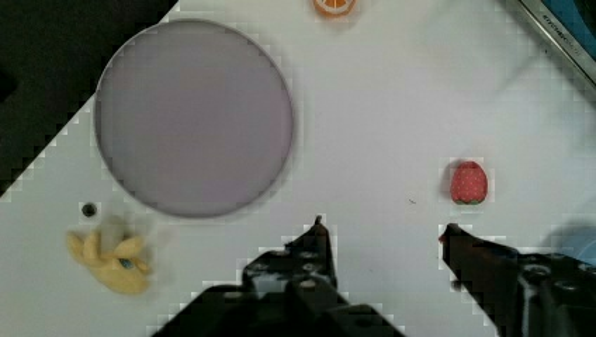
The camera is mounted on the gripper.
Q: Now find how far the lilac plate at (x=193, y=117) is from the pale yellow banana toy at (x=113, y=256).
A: About 19.4 centimetres.
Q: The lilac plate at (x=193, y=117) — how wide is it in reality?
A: 23.6 centimetres or so.
